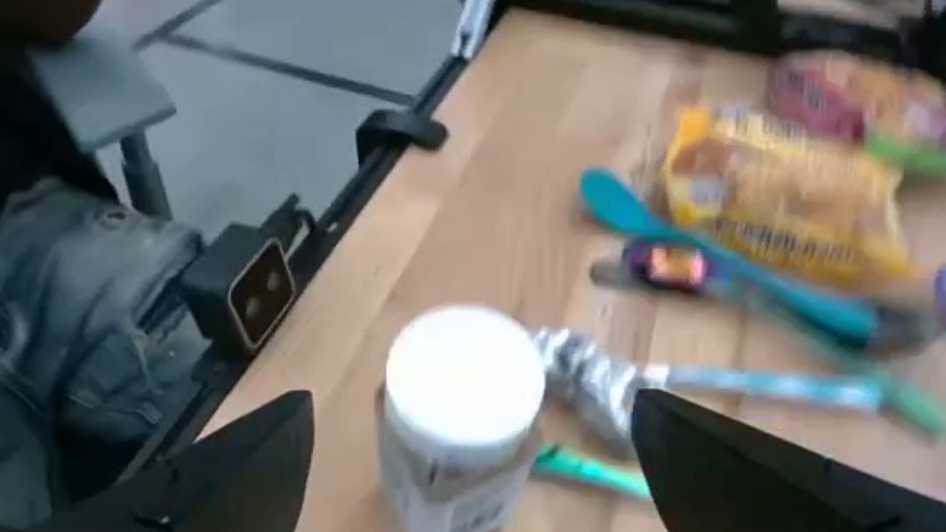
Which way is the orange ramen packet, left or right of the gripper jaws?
Right.
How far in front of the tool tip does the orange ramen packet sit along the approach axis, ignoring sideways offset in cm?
22.3 cm.
